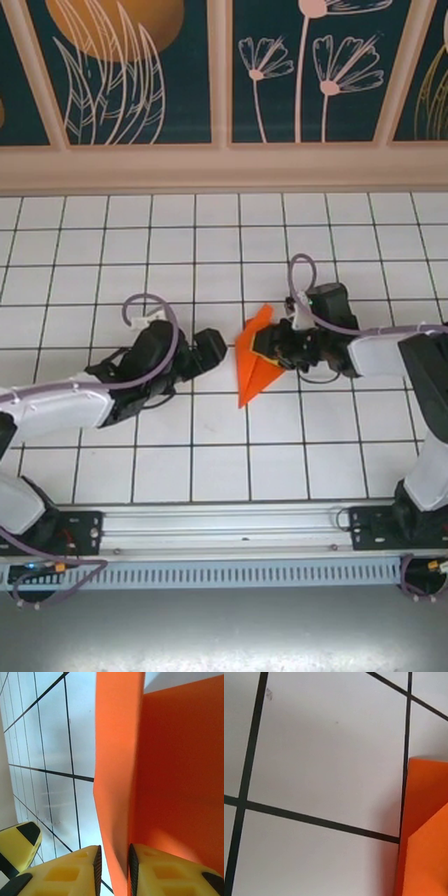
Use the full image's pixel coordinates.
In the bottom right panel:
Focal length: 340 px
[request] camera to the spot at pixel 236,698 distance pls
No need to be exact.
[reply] In this image, the depth of the spot at pixel 236,698 is roughly 158mm.
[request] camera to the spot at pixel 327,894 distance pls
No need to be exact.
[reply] In this image, the depth of the spot at pixel 327,894 is roughly 164mm.
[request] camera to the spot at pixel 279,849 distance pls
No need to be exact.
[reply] In this image, the depth of the spot at pixel 279,849 is roughly 154mm.
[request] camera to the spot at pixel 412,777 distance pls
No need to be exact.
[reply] In this image, the depth of the spot at pixel 412,777 is roughly 217mm.
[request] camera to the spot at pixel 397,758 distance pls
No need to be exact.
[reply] In this image, the depth of the spot at pixel 397,758 is roughly 214mm.
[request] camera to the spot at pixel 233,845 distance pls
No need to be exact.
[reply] In this image, the depth of the spot at pixel 233,845 is roughly 143mm.
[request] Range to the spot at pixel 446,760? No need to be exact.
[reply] From the viewpoint of this photo, the spot at pixel 446,760 is 243mm away.
